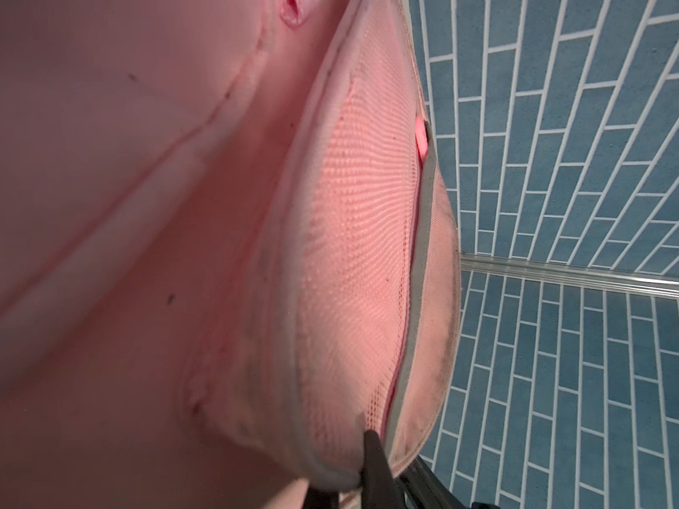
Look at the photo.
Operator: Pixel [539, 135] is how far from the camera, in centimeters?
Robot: 47.5 centimeters, roughly.
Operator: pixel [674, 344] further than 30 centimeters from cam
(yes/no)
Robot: Yes.
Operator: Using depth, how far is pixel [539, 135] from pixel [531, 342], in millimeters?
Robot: The distance is about 429 millimeters.
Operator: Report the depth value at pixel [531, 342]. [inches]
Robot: 25.3 inches from the camera.
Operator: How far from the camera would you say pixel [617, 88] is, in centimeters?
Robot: It's 39.1 centimeters away.
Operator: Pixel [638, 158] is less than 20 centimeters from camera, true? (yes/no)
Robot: No.
